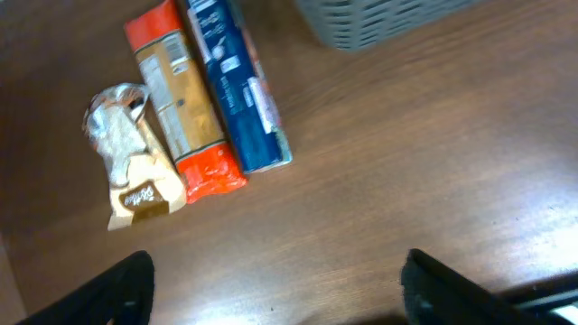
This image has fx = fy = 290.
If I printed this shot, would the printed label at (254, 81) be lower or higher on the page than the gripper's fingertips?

higher

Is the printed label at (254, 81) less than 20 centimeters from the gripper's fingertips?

no

